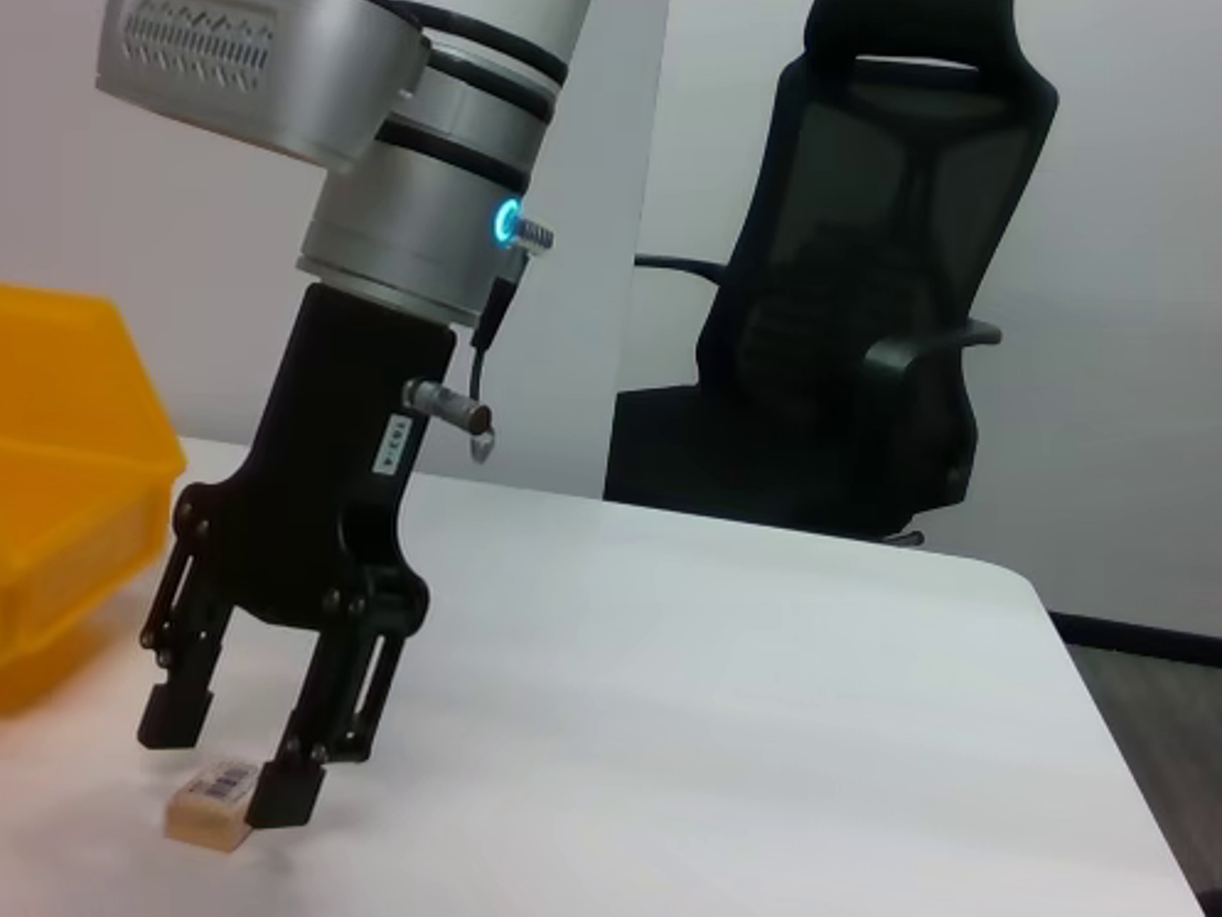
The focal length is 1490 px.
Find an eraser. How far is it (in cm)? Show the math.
Pixel: (212, 810)
Edges: (203, 846), (217, 764)
Span in pixels = sqrt((217 - 203)^2 + (846 - 764)^2) = 83 px
Physical span ≈ 2.4 cm
Distance = focal length * physical span / span in pixels = 1490 * 2.4 / 83 = 43.1 cm
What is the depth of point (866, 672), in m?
0.617
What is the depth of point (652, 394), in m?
2.460
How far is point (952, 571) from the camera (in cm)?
76.5
